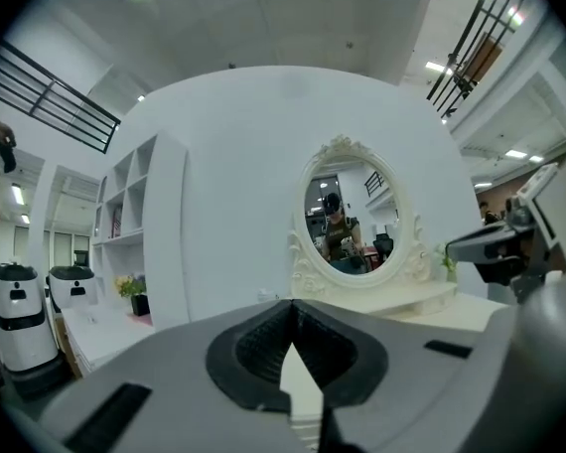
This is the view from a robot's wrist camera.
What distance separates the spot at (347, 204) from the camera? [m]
0.684 meters
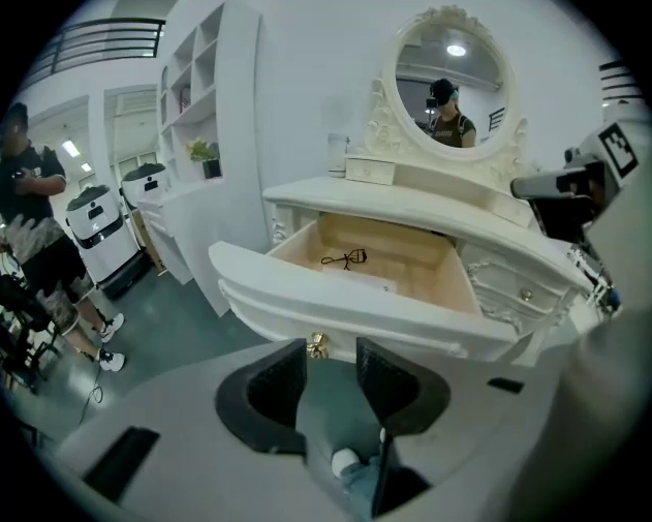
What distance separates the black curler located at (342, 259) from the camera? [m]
0.367 meters
